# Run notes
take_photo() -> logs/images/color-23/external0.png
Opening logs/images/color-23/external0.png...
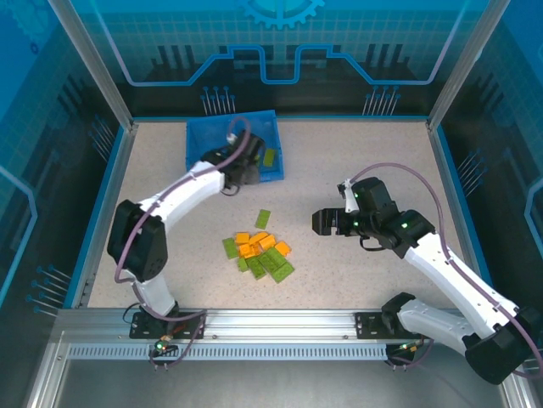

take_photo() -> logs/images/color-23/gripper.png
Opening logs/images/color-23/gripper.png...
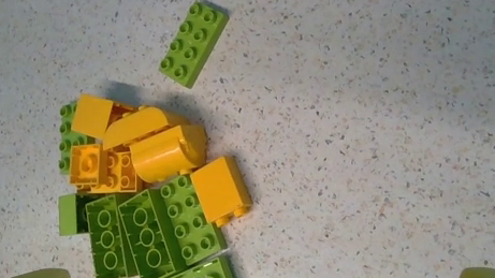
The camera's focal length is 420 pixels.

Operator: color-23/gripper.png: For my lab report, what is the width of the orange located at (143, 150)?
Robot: The true width of the orange located at (143, 150) is 3.2 cm.
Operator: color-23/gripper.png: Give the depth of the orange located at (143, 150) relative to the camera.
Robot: Measured from the camera, the orange located at (143, 150) is 30.3 cm away.
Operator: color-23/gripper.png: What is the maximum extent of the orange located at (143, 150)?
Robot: Judging from the image, the orange located at (143, 150) is about 5.6 cm long.
